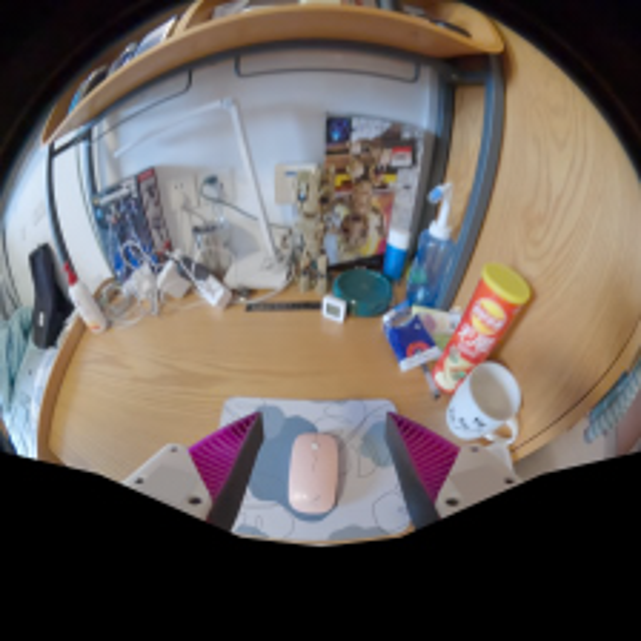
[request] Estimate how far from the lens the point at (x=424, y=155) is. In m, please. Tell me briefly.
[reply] Looking through the camera, the point at (x=424, y=155) is about 0.415 metres away.
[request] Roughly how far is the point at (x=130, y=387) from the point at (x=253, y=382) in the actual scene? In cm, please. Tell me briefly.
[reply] A string stretched from the point at (x=130, y=387) to the point at (x=253, y=382) would measure 27.1 centimetres.
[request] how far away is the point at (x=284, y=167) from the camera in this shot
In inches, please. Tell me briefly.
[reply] The distance between the lens and the point at (x=284, y=167) is 18.3 inches.
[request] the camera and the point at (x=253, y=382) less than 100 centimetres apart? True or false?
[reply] true
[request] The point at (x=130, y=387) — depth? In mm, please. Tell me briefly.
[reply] The point at (x=130, y=387) sits 378 millimetres from the camera.
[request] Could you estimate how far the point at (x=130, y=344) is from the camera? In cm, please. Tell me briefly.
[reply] Relative to the camera, the point at (x=130, y=344) sits at a depth of 45.3 centimetres.
